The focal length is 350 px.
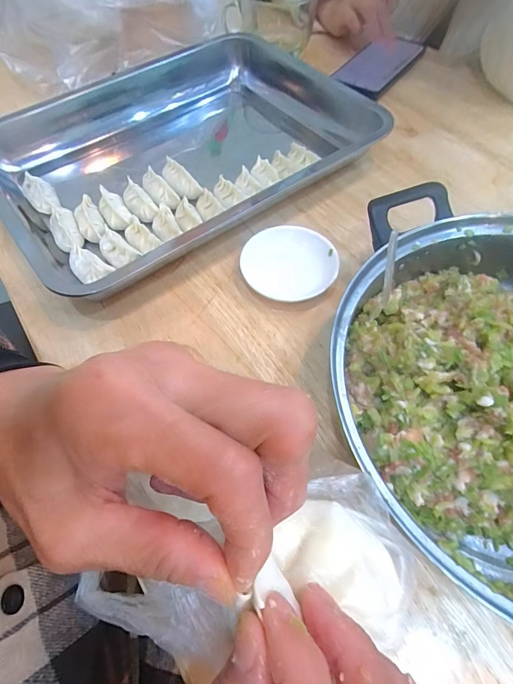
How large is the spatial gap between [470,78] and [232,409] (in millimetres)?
662

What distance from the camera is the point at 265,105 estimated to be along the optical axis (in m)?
0.50

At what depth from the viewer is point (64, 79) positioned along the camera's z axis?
45.7 centimetres

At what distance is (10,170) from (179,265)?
0.798 ft

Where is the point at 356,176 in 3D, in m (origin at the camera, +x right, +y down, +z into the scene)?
(0.111, -0.185, 0.413)

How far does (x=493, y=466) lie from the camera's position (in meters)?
0.20

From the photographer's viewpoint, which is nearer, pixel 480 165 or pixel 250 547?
pixel 250 547

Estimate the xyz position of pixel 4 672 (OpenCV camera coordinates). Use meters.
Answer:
(-0.136, 0.178, 0.175)

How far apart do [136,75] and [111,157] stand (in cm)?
10.1

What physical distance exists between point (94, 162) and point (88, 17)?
0.529ft

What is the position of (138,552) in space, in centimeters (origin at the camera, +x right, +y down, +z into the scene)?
(-3.8, 6.9, 10.9)

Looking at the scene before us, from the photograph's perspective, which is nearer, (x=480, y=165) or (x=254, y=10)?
(x=480, y=165)

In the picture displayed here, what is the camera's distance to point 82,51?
1.485 ft

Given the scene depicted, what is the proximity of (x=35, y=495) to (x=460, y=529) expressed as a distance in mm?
240

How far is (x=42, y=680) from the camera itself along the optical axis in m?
0.18

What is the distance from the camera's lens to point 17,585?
0.20 meters

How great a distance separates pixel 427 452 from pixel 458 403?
36 mm

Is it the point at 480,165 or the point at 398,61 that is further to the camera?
the point at 398,61

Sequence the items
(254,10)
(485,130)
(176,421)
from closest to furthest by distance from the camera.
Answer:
(176,421) < (485,130) < (254,10)

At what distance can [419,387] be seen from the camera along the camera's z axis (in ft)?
0.74

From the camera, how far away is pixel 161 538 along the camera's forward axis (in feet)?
0.37

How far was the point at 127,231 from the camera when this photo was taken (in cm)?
35.2

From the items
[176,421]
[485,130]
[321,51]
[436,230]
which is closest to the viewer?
[176,421]
